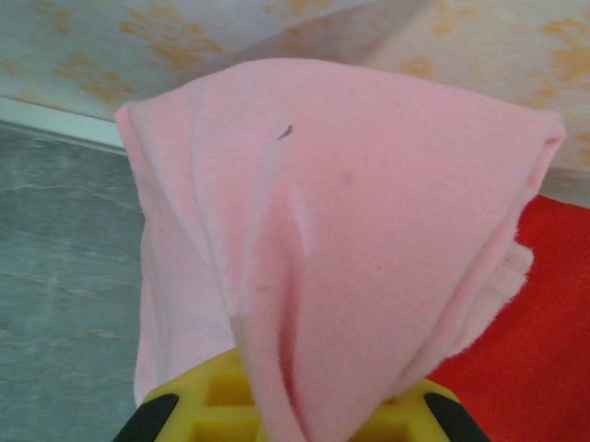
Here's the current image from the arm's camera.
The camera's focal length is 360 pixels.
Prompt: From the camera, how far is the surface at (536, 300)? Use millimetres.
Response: The depth of the surface at (536, 300) is 219 mm.

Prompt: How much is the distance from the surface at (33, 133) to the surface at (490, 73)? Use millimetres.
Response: The distance of the surface at (33, 133) from the surface at (490, 73) is about 328 mm.

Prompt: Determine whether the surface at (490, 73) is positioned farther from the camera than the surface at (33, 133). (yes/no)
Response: no

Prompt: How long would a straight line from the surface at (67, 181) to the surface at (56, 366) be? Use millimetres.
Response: A string stretched from the surface at (67, 181) to the surface at (56, 366) would measure 134 mm.

